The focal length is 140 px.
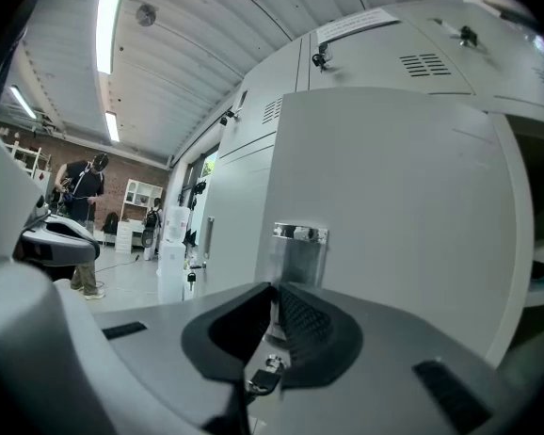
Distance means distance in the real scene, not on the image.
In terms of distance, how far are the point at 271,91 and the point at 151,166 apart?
4.717 meters

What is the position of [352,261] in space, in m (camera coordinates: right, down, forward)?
(0.067, 0.037, 0.106)

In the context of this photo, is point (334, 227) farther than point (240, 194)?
No

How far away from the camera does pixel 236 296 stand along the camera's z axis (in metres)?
0.082

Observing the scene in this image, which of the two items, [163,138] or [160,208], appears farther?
[160,208]

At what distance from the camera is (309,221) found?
11.6 cm

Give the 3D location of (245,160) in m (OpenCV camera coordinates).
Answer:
(-0.060, -0.126, 0.298)

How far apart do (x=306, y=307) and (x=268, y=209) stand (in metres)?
0.084

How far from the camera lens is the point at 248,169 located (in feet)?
0.938

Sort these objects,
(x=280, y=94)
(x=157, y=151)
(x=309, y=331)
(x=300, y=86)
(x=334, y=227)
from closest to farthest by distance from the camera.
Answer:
(x=309, y=331) → (x=334, y=227) → (x=300, y=86) → (x=280, y=94) → (x=157, y=151)

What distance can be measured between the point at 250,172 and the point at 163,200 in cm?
461.4

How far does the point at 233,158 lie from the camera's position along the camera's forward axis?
0.334m

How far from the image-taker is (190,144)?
2.579 m

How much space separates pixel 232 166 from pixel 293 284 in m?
0.311

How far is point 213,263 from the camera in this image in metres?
0.321

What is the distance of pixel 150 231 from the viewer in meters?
2.790

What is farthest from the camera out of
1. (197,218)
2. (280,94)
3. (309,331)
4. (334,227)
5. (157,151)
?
(157,151)

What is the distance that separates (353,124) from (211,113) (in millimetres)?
2486

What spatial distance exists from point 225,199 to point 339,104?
28.7 cm

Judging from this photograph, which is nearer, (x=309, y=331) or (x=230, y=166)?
(x=309, y=331)

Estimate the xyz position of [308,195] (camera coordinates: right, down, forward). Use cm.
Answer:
(3.1, -1.9, 11.8)

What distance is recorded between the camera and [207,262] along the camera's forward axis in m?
0.341

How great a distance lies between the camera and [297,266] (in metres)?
0.113
